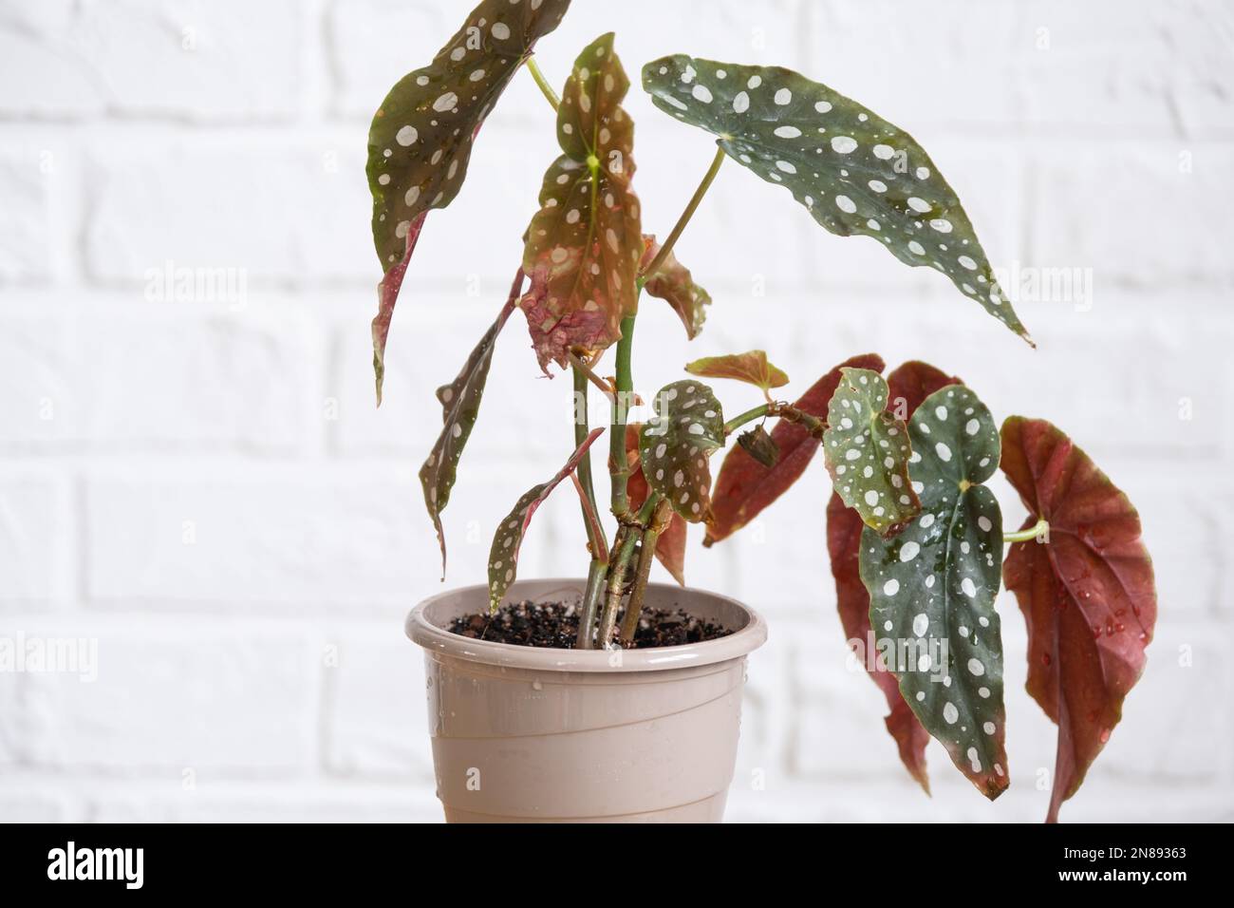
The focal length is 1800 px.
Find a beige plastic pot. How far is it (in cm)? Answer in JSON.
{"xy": [583, 715], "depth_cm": 63.4}
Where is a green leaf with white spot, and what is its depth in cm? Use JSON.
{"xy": [949, 588], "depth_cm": 67.2}
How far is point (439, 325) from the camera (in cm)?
90.9
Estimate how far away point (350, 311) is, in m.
0.91
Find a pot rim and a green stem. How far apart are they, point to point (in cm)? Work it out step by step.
Pot rim: at (585, 656), depth ≈ 62.5 cm
Green stem: at (618, 419), depth ≈ 65.0 cm
Difference across the image ≈ 8.4 cm
Depth difference = 65.0 - 62.5 = 2.5 cm
Total distance = √(difference across the image² + depth difference²) = √(8.4² + 2.5²) = 8.8 cm
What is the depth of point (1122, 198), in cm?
91.7
